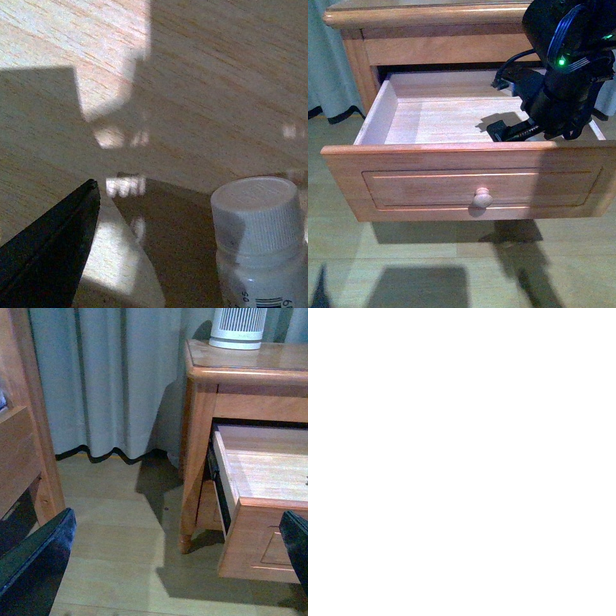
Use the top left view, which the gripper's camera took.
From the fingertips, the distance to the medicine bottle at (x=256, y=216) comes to 13mm.
